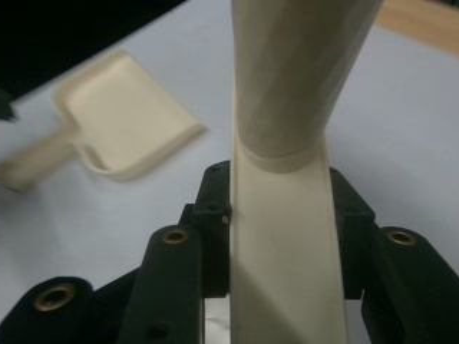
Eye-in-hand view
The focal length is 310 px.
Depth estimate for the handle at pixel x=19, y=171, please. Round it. ~28cm
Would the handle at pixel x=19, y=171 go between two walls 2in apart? Yep
